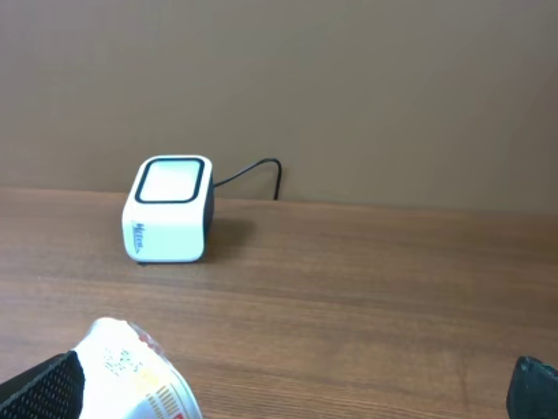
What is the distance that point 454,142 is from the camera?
56.6 centimetres

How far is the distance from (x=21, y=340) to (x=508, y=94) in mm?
581

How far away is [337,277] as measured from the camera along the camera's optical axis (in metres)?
0.460

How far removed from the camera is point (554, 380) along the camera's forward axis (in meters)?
0.077

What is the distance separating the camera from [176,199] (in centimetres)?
49.6

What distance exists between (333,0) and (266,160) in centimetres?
22.3

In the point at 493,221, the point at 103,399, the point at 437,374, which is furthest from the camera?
the point at 493,221

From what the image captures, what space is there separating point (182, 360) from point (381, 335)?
6.62 inches

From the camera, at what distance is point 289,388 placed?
32.8cm

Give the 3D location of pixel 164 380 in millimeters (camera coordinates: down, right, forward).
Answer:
(90, -60, 236)

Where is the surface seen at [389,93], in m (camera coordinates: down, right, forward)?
(-0.147, 0.140, 0.556)

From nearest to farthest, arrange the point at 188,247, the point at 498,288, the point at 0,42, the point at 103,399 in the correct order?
the point at 103,399
the point at 498,288
the point at 188,247
the point at 0,42

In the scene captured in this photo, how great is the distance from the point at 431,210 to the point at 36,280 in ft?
1.611

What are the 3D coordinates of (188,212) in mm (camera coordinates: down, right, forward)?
(3, -96, 482)

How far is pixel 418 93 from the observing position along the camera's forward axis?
54.9cm

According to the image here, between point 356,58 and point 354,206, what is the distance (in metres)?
0.199

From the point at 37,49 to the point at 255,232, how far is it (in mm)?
399

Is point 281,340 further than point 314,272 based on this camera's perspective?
No

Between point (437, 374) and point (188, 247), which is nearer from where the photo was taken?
point (437, 374)

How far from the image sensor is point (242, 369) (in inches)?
13.72

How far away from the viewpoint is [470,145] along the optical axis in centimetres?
56.4

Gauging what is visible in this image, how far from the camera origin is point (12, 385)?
7.7cm

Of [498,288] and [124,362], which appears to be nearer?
[124,362]
